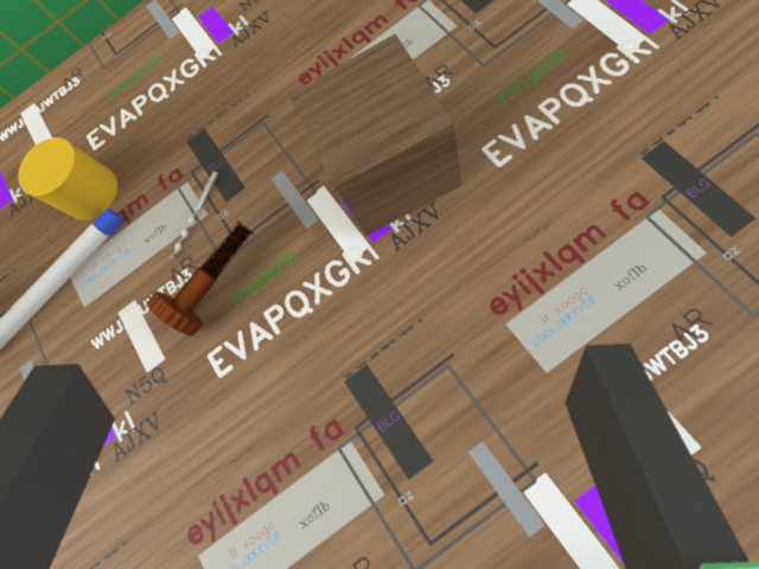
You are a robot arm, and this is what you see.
Operator: how far to the drill bit from the fingertips
Report lengths in centimeters. Tell me briefly.
Robot: Looks like 21.5 centimeters.
Operator: If the gripper moves 41 centimeters in the direction it points, is it still short of the cylinder, or not?
Robot: no
Operator: Determine the axial distance between the fingertips and the marker. Report lengths in centimeters. Tell me briefly.
Robot: 15.8 centimeters more.
Operator: How far is point (x=154, y=189) beyond where the jaws currently end, along the gripper axis (centimeters)? Answer in a sentence.
Robot: I'd say 20.2 centimeters.
Operator: Should the end effector go left or right so it's aligned with the marker? Answer in a sentence.
Robot: It's left for the marker.
